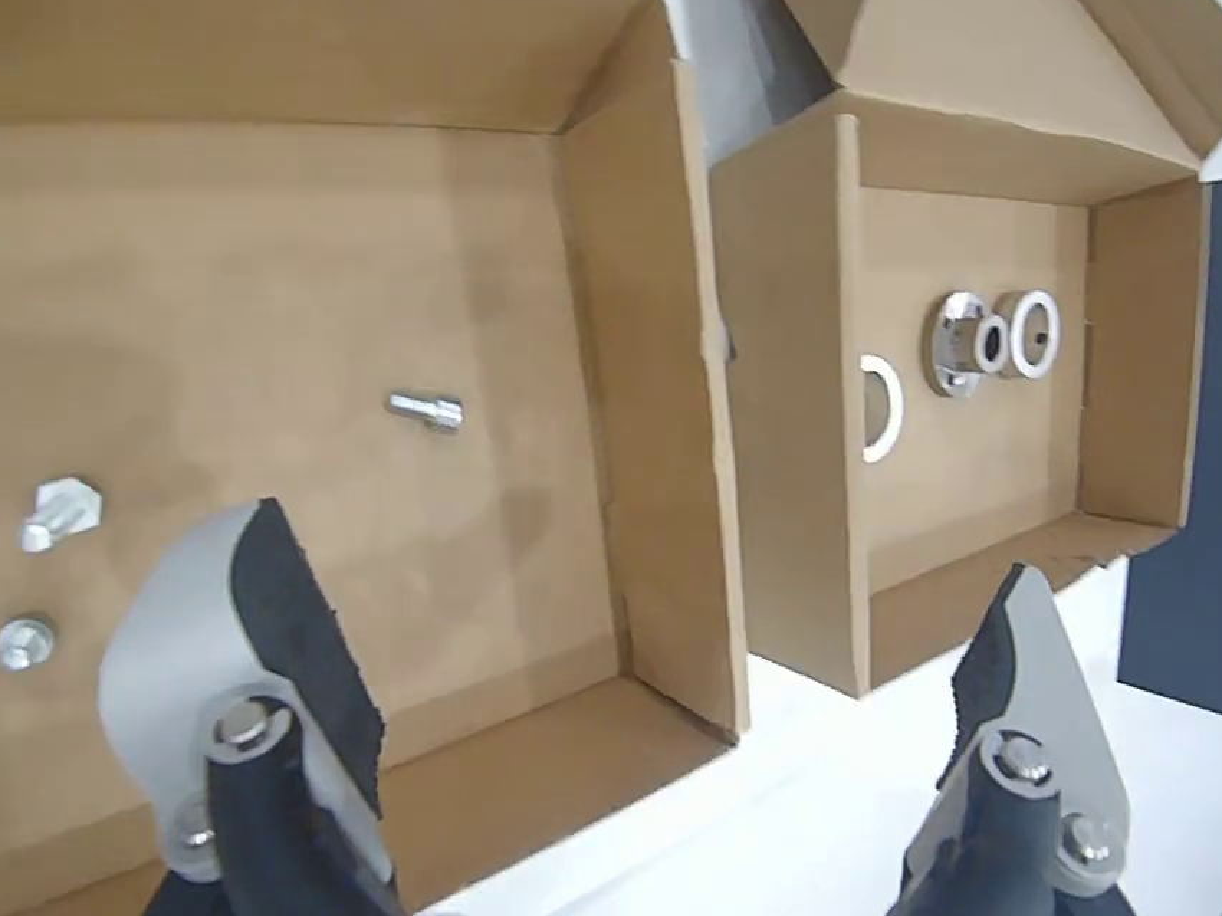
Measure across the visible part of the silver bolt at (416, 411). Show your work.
True size ≈ 2.3 cm
Endpoints: (389, 409), (463, 416)
Size in pixels = √((463 − 389)² + (416 − 409)²) = 74 px
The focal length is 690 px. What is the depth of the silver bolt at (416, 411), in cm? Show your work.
Distance = focal length × true size / size in pixels = 690 × 2.3 / 74 = 21.4 cm
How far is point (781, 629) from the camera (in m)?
0.295
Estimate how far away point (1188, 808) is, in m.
3.065
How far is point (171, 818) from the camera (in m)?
0.084
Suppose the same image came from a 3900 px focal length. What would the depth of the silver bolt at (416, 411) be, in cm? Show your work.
Distance = focal length × true size / size in pixels = 3900 × 2.3 / 74 = 121.2 cm
